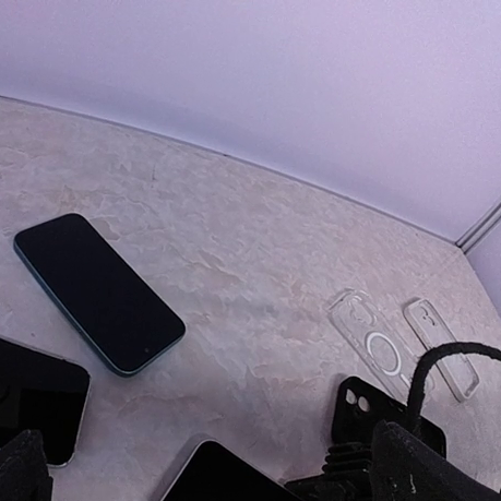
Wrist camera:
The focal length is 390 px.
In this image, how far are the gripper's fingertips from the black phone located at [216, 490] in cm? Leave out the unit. 15.6
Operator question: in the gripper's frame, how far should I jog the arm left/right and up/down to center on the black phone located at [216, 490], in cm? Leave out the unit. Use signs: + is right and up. 0.7, -14.0
